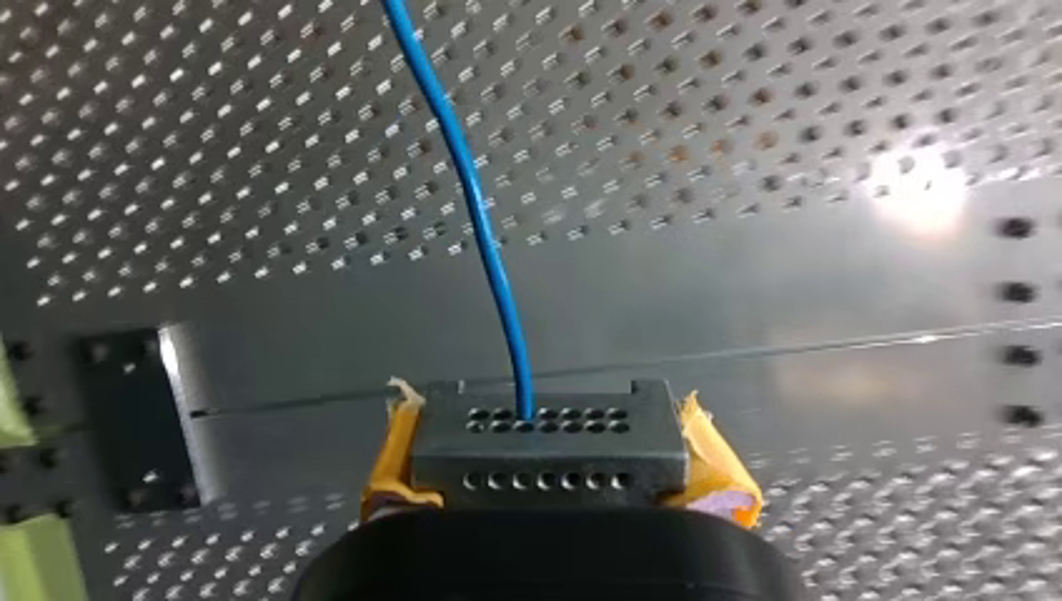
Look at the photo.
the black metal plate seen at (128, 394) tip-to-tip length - 9.7 cm.
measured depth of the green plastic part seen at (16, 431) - 40.8 cm.
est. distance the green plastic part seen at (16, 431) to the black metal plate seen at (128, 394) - 7.2 cm.
